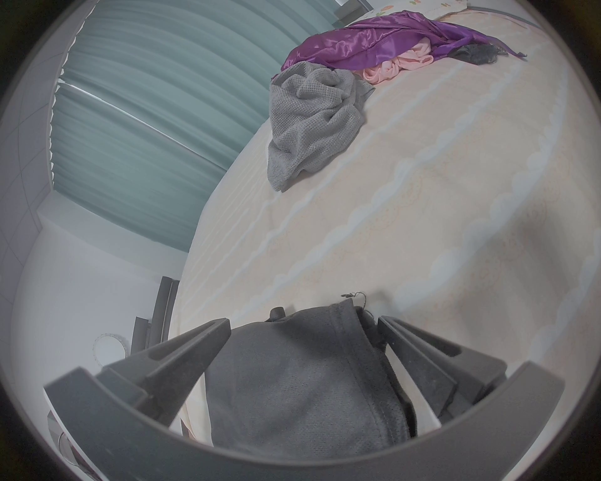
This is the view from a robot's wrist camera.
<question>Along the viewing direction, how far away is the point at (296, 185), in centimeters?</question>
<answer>Maybe 23.8 centimeters.</answer>
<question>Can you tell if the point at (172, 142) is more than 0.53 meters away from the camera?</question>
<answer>yes</answer>
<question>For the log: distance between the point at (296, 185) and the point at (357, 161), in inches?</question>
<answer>Close to 4.0 inches.</answer>
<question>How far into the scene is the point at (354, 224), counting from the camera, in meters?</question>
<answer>Roughly 0.139 meters from the viewpoint.</answer>
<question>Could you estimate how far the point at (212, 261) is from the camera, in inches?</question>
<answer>Maybe 16.8 inches.</answer>
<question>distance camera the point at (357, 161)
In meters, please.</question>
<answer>The camera is 0.163 meters from the point at (357, 161).</answer>
